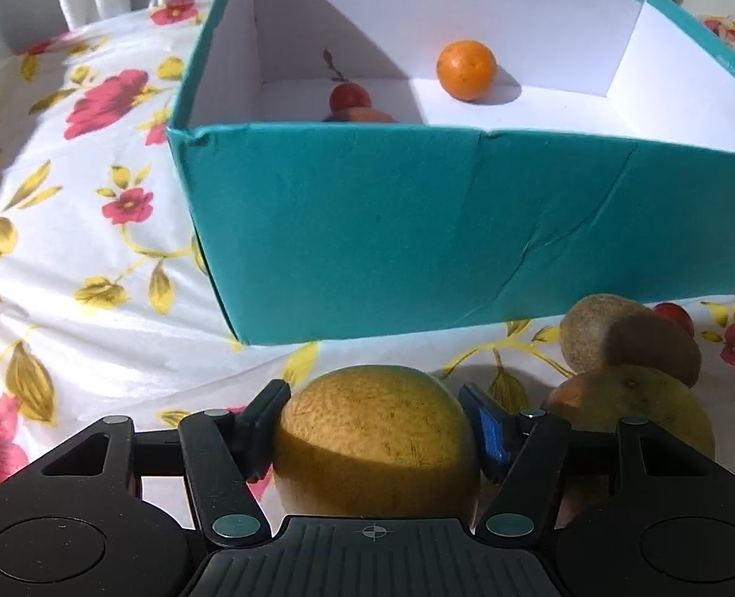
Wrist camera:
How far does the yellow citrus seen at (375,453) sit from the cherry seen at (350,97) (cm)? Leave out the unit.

22.4

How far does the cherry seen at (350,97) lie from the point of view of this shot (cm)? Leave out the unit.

26.1

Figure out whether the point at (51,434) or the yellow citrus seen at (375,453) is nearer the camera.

yellow citrus seen at (375,453)

